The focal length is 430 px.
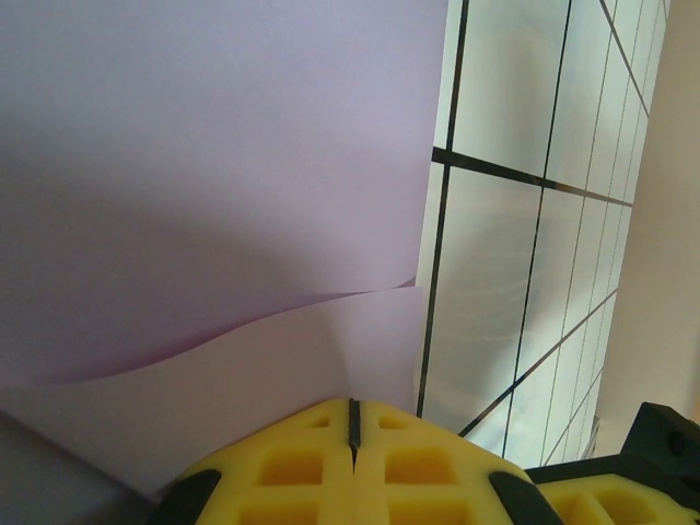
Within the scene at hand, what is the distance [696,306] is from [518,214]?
50.4 cm

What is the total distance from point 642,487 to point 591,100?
8.58 inches

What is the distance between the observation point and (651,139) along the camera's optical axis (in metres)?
0.53

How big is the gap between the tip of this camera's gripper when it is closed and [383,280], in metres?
0.03

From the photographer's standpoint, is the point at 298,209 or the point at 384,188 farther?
the point at 384,188

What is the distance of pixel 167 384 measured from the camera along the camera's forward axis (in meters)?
0.06

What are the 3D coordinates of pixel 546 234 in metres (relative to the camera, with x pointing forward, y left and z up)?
(0.218, -0.100, 0.015)

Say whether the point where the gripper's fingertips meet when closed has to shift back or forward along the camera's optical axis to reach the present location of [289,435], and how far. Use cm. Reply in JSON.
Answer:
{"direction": "back", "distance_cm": 1.9}

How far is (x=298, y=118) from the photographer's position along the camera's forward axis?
0.07m

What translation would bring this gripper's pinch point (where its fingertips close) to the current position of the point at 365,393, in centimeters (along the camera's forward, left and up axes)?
(1.4, -0.3, 0.2)

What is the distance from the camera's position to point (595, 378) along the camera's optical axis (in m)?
0.49

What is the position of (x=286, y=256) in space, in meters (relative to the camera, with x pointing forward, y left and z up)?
(0.079, 0.011, 0.002)

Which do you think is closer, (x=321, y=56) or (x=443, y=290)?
(x=321, y=56)

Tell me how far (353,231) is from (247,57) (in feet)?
0.13

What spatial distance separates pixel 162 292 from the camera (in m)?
0.06

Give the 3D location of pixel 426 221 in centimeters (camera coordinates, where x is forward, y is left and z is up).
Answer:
(11.7, -2.1, 1.2)

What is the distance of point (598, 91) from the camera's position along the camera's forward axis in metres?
0.26

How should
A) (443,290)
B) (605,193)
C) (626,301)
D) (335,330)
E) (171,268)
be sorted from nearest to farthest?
(171,268) < (335,330) < (443,290) < (605,193) < (626,301)

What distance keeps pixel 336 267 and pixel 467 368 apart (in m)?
0.09

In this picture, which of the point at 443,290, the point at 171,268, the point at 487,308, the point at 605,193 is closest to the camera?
the point at 171,268

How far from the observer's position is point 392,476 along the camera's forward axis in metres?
0.07

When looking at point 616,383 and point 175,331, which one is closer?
point 175,331

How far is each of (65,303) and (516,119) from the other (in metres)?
0.15

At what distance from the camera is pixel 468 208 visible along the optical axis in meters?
0.14

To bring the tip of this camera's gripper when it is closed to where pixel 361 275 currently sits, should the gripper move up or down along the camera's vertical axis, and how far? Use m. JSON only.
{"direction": "up", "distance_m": 0.032}

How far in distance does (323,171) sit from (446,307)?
0.07 meters

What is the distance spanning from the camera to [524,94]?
0.528ft
